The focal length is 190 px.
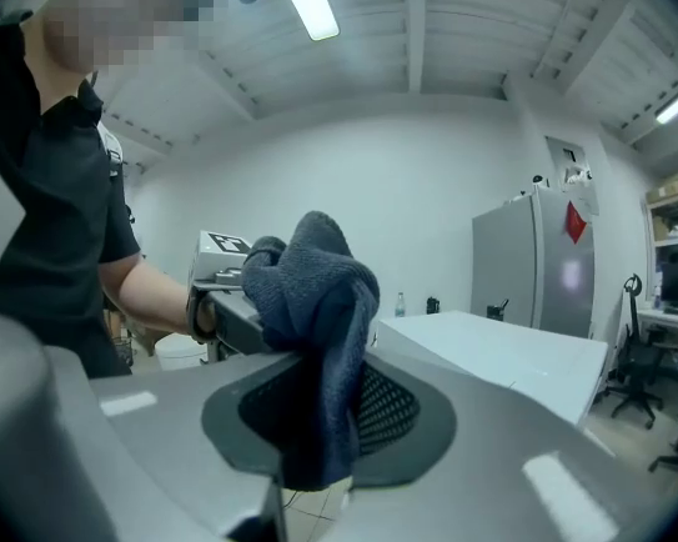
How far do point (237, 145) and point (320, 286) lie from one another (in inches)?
92.74

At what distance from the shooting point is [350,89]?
1333 mm

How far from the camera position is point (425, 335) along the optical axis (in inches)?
15.27

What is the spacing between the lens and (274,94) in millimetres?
1396

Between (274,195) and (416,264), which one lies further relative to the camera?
(274,195)

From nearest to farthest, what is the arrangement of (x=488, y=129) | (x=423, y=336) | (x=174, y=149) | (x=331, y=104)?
(x=423, y=336), (x=488, y=129), (x=331, y=104), (x=174, y=149)

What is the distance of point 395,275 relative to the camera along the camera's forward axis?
130.0 cm

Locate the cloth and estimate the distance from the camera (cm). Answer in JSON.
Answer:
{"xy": [314, 296], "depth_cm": 8.7}

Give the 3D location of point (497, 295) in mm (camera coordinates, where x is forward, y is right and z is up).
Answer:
(839, 846, -148)

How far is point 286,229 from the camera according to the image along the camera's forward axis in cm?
149.9

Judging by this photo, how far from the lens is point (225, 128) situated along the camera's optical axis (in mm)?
1720

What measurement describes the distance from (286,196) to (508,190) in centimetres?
179.4

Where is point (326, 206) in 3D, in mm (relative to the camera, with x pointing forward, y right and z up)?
(1413, -98, 503)

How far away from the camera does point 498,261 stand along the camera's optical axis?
2.726 feet

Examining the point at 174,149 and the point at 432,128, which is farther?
the point at 174,149

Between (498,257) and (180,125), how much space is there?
3484 mm

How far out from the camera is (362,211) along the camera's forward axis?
134.4 centimetres

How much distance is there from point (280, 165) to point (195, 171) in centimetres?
135.2
